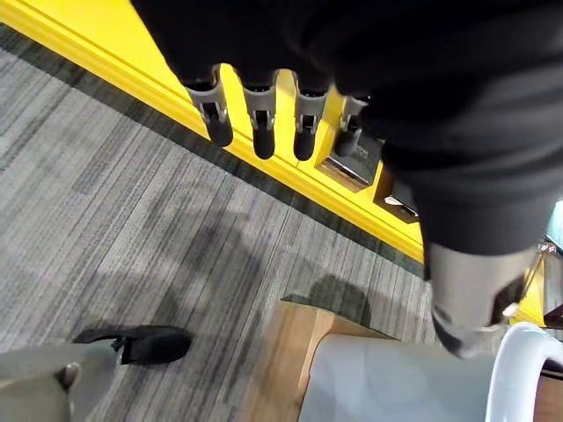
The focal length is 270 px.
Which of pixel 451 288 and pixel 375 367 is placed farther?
pixel 375 367

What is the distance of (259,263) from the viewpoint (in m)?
0.62

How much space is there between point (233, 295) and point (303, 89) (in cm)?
50.8

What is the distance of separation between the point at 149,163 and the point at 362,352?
545 millimetres

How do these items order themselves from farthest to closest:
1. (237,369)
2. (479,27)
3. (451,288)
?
1. (237,369)
2. (451,288)
3. (479,27)

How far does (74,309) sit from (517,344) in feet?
2.06

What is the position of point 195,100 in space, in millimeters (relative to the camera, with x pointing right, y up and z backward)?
(-40, 56, -119)

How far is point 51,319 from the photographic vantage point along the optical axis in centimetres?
46.9

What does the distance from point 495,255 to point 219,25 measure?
0.09 m

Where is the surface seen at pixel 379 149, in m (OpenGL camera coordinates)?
(0.155, 0.137, -0.467)

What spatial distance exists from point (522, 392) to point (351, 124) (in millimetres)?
231

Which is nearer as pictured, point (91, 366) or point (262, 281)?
point (91, 366)

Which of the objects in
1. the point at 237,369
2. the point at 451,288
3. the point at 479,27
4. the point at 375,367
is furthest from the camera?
the point at 237,369

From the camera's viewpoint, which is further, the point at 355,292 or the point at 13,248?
the point at 355,292

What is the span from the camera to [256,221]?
25.29 inches

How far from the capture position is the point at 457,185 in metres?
0.06

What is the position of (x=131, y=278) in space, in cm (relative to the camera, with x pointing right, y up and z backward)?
(-30.3, -9.3, -53.0)

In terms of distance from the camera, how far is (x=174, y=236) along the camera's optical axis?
571 millimetres

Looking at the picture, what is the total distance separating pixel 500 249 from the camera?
2.64 inches

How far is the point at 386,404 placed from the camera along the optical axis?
303 mm

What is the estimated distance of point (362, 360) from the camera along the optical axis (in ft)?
1.24

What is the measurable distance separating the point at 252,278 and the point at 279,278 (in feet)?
0.20

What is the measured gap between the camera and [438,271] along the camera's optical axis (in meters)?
0.08
